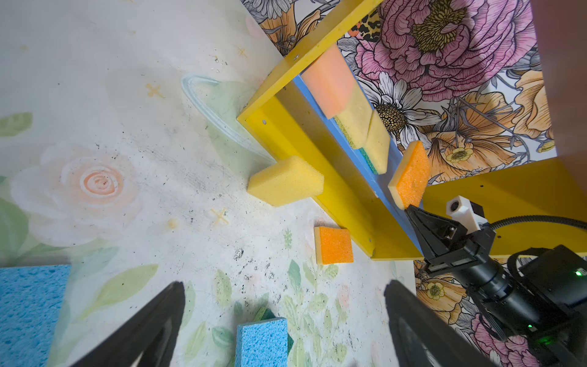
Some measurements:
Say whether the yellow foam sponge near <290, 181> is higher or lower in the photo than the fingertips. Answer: higher
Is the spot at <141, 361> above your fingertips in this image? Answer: no
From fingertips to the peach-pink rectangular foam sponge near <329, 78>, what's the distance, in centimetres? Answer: around 25.8 cm
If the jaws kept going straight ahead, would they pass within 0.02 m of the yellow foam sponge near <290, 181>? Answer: no
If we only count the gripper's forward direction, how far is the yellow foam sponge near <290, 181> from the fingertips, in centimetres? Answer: around 19.7 cm
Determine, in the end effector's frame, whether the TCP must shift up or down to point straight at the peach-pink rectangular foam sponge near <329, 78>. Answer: up
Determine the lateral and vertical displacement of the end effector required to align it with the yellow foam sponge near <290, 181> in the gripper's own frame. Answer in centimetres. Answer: right 0.9 cm; down 4.8 cm
